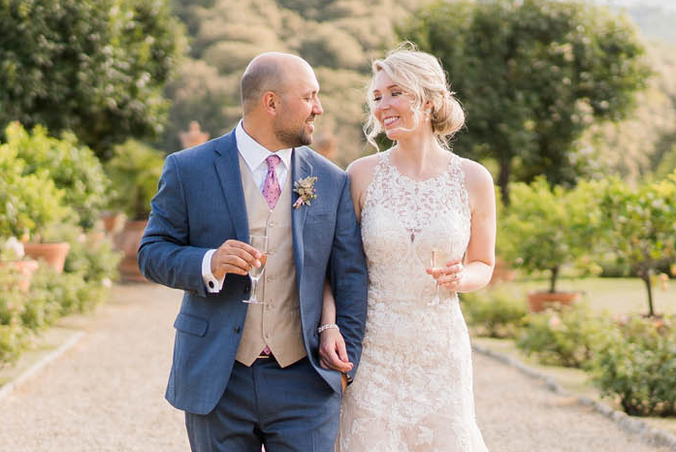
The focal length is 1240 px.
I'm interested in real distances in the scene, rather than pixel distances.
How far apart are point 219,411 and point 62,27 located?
17.5m

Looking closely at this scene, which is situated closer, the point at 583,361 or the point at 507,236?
the point at 583,361

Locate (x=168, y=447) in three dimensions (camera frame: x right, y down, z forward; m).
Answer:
(-1.04, 1.36, 7.54)

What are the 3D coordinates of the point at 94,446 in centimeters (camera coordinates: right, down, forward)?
(-149, 135, 751)

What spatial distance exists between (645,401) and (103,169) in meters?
15.1

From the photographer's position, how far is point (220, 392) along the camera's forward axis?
133 inches

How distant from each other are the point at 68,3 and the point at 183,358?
17.4 metres

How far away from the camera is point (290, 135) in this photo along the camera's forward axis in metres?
3.51

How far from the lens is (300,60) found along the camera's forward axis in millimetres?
3492

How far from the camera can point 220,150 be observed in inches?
140

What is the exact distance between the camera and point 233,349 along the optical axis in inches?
134

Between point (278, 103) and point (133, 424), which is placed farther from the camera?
point (133, 424)

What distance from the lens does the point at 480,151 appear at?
22.2 meters

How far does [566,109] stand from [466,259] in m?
18.0

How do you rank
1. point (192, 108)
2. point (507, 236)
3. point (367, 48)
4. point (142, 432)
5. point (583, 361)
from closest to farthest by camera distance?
point (142, 432) → point (583, 361) → point (507, 236) → point (192, 108) → point (367, 48)

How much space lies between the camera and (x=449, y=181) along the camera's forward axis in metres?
3.82

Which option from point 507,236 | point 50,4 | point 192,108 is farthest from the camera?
point 192,108

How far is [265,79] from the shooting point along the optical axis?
3486mm

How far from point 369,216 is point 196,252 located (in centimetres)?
61

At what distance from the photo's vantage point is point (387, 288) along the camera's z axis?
149 inches

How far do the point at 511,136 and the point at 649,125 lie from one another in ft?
77.7

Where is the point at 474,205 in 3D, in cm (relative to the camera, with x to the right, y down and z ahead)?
(42, -6, 386)

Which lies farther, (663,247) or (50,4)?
(50,4)
